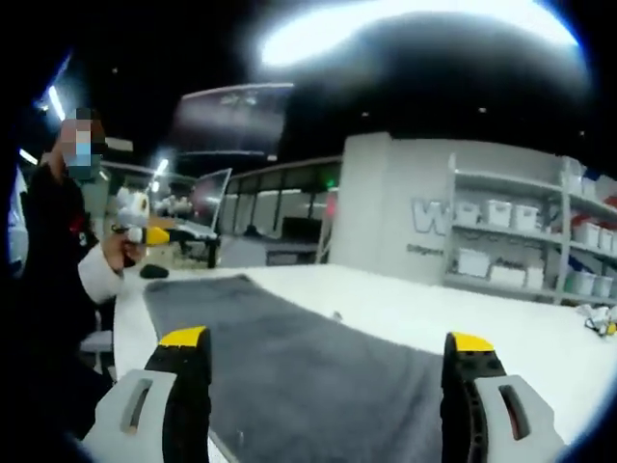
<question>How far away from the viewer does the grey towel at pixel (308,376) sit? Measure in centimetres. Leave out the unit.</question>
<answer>21.9</answer>
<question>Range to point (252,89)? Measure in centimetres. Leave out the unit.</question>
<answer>64.3</answer>
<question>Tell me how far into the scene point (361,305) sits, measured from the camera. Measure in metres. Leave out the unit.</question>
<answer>0.552</answer>
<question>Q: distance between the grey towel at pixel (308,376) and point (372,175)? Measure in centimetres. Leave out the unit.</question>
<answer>283.7</answer>
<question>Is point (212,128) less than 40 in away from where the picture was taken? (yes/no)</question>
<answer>Yes</answer>
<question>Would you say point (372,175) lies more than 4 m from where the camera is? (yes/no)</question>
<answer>No</answer>
